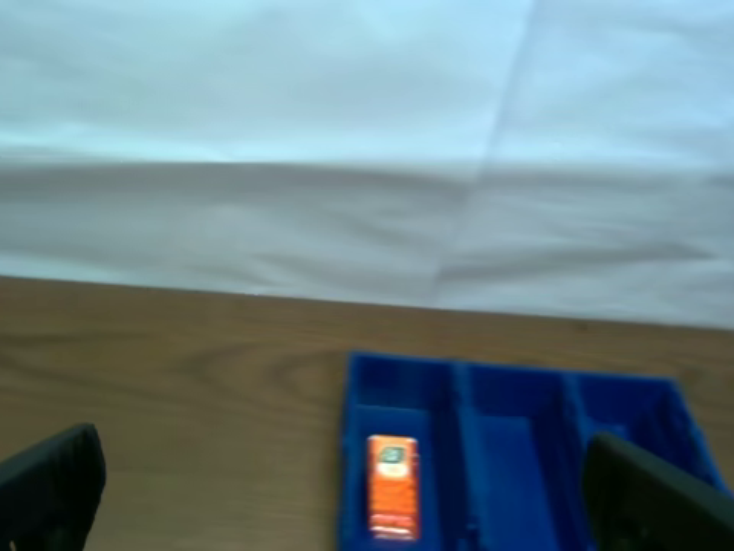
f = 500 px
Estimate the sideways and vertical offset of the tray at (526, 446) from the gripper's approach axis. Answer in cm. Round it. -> Right by 17 centimeters and down by 29 centimeters
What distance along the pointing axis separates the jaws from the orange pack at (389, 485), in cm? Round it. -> 21 centimeters
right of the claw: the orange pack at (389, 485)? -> Yes
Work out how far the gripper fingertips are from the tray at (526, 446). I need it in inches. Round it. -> 17 inches
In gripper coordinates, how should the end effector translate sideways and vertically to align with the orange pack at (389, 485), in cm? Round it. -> Right by 3 centimeters and down by 25 centimeters
